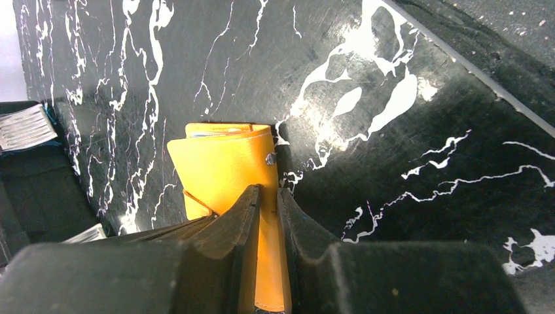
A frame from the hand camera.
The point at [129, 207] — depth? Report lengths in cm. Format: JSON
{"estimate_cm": 32.5}

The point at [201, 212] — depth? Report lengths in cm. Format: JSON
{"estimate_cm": 18.5}

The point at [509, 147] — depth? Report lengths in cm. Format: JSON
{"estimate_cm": 8.5}

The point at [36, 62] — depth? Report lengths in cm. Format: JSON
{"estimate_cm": 43.0}

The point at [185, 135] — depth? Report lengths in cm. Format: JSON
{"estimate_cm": 20.4}

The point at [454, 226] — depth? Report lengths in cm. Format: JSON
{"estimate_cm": 10.1}

